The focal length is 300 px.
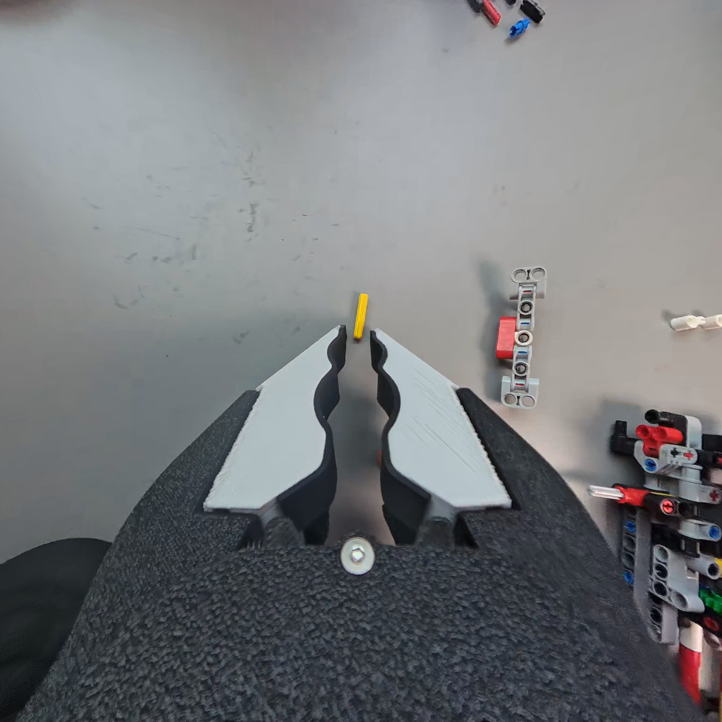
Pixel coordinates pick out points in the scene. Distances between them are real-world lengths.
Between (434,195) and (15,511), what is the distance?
24.8 cm

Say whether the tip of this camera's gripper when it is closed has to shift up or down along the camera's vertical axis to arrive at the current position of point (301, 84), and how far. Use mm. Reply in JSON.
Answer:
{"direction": "up", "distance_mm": 138}

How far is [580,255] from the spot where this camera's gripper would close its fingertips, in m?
0.139

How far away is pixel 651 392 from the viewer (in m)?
0.173

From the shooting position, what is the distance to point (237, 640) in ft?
0.139

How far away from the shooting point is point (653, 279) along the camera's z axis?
18.2 centimetres

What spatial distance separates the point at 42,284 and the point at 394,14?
242mm

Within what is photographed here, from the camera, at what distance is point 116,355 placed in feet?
0.460

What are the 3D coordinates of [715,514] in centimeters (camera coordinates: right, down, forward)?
(16.4, 7.1, 14.0)

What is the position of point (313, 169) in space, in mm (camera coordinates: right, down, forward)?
(-25, -103, 163)

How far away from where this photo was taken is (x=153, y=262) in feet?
0.483

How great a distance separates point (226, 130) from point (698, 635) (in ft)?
1.125

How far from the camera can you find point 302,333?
153 mm

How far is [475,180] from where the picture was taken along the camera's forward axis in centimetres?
17.5

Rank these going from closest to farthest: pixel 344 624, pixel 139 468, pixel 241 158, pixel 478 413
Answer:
1. pixel 344 624
2. pixel 478 413
3. pixel 139 468
4. pixel 241 158

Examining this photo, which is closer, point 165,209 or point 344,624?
point 344,624

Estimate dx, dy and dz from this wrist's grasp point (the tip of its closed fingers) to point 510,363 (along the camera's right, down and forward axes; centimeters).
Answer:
(8.1, 1.6, 1.2)

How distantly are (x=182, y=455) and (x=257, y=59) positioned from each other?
0.687ft

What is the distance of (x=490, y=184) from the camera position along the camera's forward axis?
6.91 inches

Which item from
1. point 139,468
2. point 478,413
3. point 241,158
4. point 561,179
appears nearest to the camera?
point 478,413

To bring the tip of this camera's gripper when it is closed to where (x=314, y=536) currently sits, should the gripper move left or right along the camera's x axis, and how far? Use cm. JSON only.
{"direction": "left", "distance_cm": 2.2}

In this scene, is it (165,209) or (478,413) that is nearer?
(478,413)

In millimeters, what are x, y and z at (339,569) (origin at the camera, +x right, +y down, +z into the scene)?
(-4, 34, 50)

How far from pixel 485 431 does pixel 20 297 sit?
202mm

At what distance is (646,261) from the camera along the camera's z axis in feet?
0.599

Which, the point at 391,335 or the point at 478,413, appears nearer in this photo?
the point at 478,413

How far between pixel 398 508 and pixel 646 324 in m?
0.197
